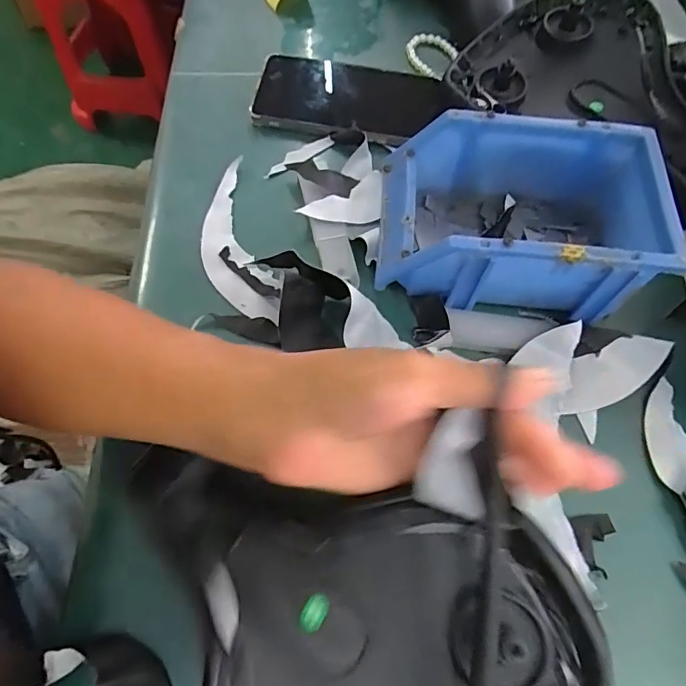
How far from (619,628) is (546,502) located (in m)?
0.071

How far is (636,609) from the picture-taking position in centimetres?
28.3

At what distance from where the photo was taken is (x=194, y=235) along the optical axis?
375 millimetres

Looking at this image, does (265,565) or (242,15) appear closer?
(265,565)

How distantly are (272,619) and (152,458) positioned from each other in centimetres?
10.5

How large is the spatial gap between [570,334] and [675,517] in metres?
0.121

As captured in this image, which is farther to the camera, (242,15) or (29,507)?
(242,15)

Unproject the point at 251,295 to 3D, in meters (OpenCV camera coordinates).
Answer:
(-0.066, -0.034, 0.354)

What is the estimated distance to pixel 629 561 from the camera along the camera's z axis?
0.959ft

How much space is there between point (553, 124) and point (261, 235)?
22.3 centimetres

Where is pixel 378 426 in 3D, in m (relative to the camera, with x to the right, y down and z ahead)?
(0.014, 0.034, 0.208)

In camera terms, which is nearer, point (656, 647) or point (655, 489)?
point (656, 647)

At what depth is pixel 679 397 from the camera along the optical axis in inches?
13.37

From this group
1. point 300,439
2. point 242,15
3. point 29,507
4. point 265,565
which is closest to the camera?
point 300,439

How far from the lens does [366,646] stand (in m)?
0.225

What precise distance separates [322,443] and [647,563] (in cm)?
21.5

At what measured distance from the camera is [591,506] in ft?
0.995

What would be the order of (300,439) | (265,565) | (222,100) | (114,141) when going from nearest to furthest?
(300,439) < (265,565) < (222,100) < (114,141)

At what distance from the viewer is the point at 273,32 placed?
51.0 centimetres

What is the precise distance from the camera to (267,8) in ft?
1.691

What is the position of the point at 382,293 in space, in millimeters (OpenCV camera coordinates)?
(28, -37, 365)

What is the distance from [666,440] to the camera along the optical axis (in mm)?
316
